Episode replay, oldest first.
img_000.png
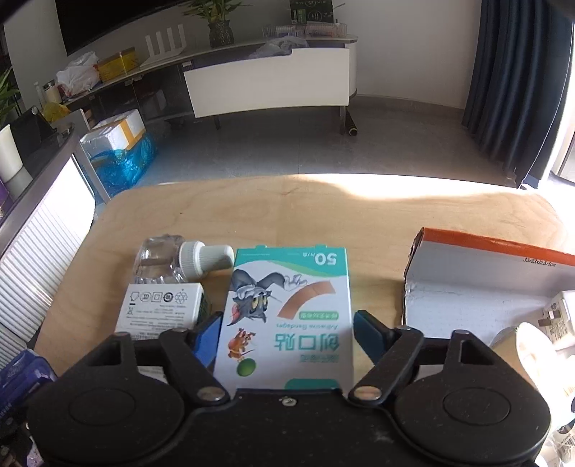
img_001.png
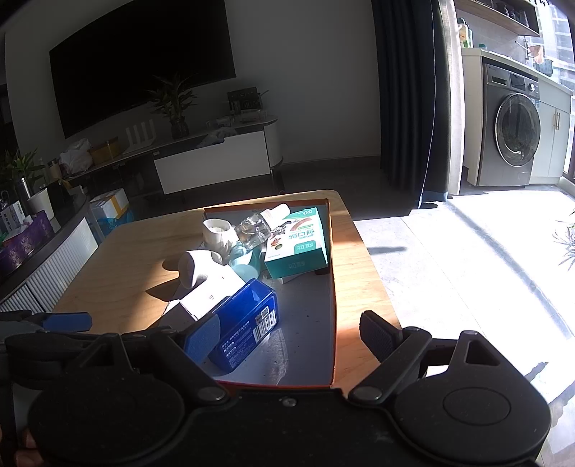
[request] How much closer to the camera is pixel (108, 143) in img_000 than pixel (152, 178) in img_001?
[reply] 67.0 centimeters
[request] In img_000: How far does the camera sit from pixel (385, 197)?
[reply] 22.3 centimeters
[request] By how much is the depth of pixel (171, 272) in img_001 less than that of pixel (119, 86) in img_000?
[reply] 46.0 centimeters
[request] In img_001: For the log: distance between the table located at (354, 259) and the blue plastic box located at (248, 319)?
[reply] 19.0 centimeters
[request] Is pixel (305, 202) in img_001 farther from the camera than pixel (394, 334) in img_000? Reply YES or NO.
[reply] YES
